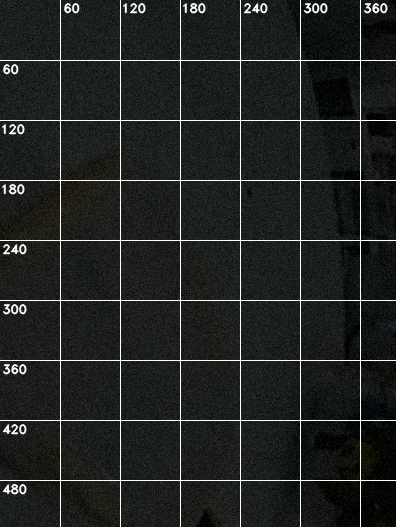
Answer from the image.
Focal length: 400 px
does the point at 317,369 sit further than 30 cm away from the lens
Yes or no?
Yes
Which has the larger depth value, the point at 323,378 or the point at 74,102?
The point at 323,378
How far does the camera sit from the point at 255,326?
46.7 cm
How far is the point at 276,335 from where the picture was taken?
54.0 cm
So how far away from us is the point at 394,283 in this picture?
248.8 cm
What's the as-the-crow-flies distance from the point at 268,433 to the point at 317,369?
33.1 cm
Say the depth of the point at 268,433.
53.2 cm
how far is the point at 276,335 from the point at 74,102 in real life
41.5 cm
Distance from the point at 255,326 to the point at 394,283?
238.2 cm
